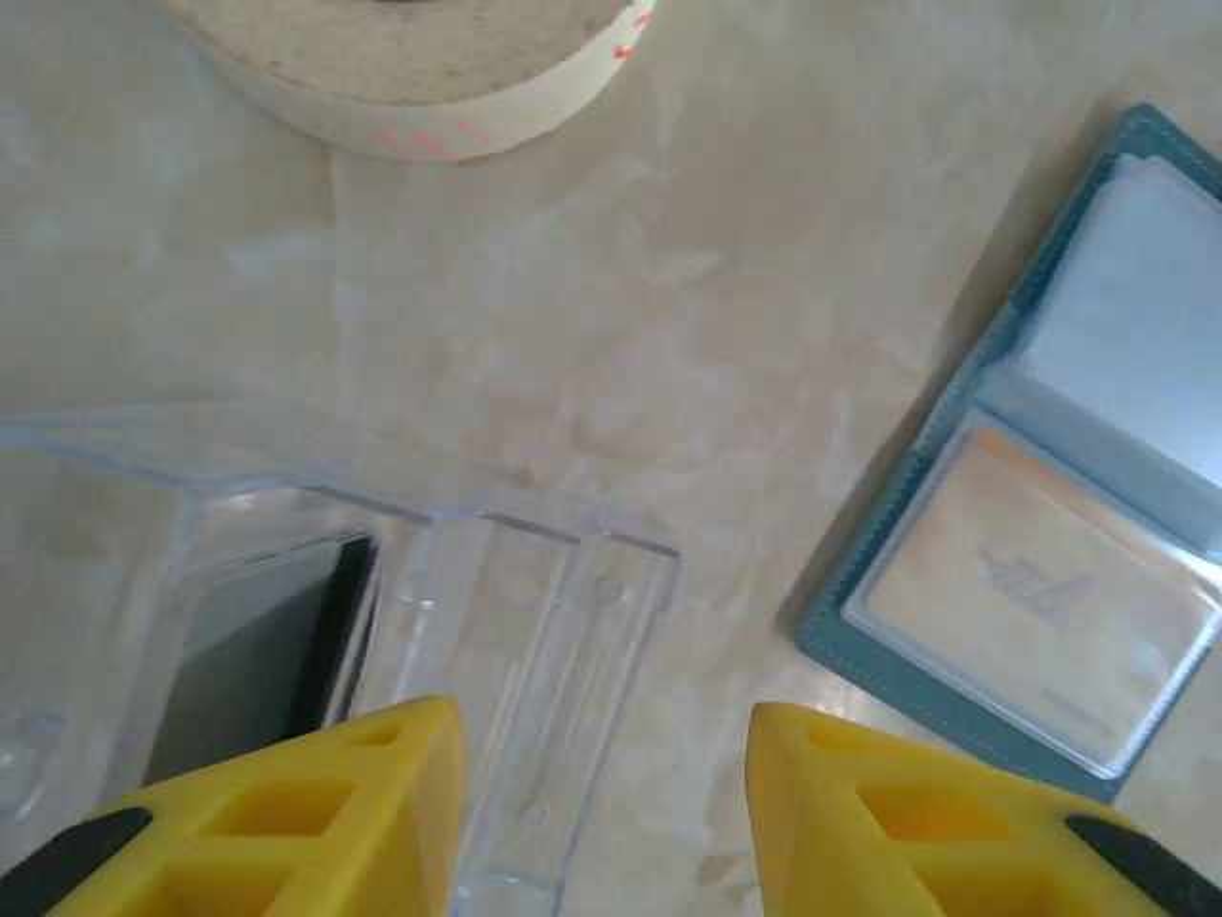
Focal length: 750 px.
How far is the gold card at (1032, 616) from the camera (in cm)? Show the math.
True size ~ 5.8 cm
Opposite edges: (979, 699), (1104, 505)
Size in the image = sqrt((1104 - 979)**2 + (699 - 505)**2) = 231 px
Depth = focal length * true size / size in the image = 750 * 5.8 / 231 = 18.8 cm
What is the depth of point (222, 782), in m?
0.069
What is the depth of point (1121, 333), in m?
0.178
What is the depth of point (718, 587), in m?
0.191
